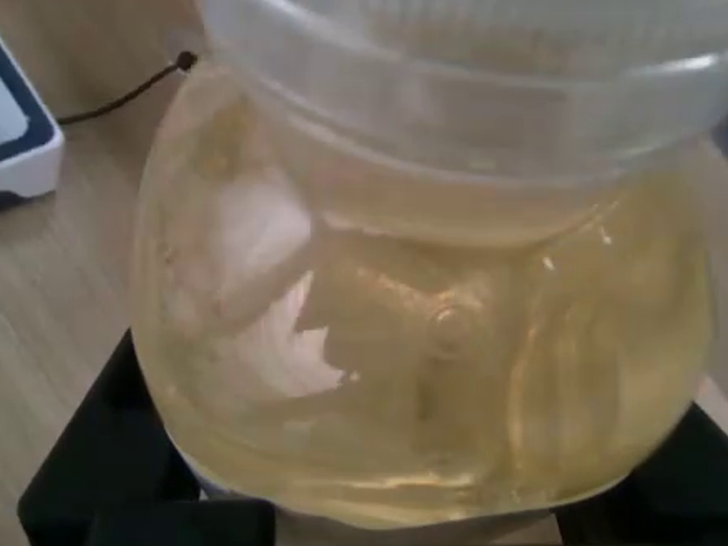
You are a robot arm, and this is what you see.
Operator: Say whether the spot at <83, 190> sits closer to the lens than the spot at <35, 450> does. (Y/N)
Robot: N.
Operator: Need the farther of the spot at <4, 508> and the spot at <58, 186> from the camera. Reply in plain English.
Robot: The spot at <58, 186>, it's more distant.
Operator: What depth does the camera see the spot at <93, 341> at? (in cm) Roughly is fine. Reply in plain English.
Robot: Somewhere near 36 centimetres.
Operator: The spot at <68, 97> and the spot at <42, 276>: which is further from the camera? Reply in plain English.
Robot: the spot at <68, 97>
